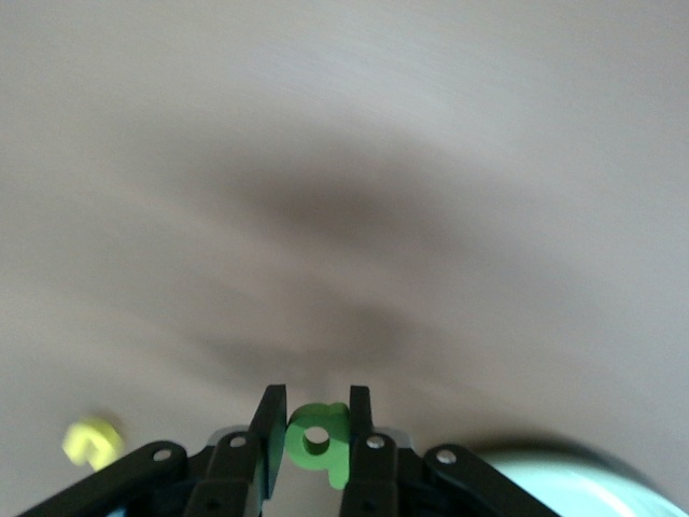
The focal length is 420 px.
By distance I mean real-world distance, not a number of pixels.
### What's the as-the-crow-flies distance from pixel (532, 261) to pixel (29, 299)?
I get 24.7 cm.

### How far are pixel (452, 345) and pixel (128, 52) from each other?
About 19.5 cm.

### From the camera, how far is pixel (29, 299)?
Maybe 20.9 cm.

